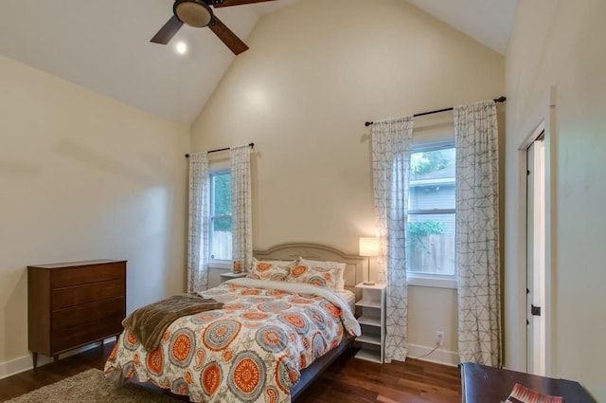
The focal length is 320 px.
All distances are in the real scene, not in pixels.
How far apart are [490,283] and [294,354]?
6.62 ft

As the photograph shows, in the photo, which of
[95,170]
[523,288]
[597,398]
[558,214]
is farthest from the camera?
[95,170]

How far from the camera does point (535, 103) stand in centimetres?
185

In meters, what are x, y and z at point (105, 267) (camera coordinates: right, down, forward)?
(-2.26, 0.76, 3.68)

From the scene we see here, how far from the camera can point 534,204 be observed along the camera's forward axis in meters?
2.20

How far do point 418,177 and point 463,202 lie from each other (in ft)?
1.94

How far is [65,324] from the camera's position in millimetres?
3287

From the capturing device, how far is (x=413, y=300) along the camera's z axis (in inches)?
138

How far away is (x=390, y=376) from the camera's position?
3059 mm

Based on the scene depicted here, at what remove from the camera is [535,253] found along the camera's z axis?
219 cm

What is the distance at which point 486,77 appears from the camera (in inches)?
127

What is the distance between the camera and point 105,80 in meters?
4.00

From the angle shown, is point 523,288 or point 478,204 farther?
point 478,204

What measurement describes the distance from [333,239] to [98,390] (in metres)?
2.75

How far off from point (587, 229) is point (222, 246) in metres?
4.65

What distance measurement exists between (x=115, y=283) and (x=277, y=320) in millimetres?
2386

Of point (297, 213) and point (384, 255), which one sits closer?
point (384, 255)

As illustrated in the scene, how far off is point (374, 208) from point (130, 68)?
3507 mm

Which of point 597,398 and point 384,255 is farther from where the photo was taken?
point 384,255

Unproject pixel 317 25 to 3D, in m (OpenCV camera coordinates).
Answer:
(0.19, -2.31, 4.23)

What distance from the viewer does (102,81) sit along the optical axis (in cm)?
399

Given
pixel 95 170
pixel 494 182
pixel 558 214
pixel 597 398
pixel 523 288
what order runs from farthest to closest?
pixel 95 170 → pixel 494 182 → pixel 523 288 → pixel 558 214 → pixel 597 398

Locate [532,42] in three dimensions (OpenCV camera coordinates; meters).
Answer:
(1.40, -0.97, 1.97)
